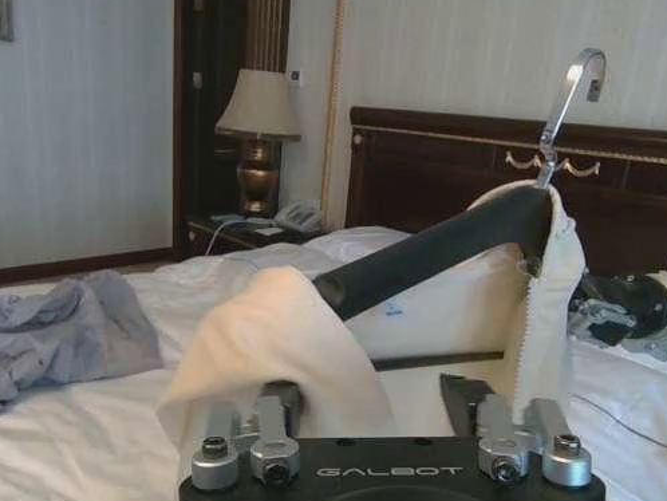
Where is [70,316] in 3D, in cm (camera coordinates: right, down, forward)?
(-57.9, 14.7, 116.3)

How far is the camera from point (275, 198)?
294.7 cm

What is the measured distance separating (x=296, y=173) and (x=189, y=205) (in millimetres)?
1291

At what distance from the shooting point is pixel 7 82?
3.049 m

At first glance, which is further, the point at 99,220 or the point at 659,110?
the point at 99,220

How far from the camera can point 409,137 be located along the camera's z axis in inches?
91.70

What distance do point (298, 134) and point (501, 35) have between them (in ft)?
3.637

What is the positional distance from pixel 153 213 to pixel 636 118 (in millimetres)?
3139

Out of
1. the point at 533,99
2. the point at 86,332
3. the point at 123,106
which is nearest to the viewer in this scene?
the point at 86,332

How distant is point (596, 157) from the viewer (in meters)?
1.801

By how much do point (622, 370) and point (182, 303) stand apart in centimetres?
115.3

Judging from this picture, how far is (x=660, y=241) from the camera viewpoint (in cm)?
169.5

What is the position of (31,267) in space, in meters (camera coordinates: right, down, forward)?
(-1.897, 0.107, 3.335)

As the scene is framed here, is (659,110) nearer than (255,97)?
Yes

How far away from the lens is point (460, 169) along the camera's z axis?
2.176 meters

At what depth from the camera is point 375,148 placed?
246.7cm

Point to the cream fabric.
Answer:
(277, 346)

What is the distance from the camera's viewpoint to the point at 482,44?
2095 millimetres
